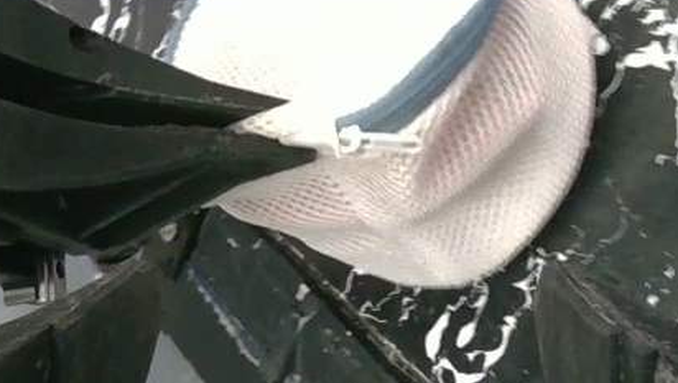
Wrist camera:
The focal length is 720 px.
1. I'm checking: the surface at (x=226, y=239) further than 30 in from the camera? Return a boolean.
false
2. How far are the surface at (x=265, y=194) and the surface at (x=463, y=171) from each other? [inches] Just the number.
2.8
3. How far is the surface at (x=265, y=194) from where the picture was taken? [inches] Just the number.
10.2
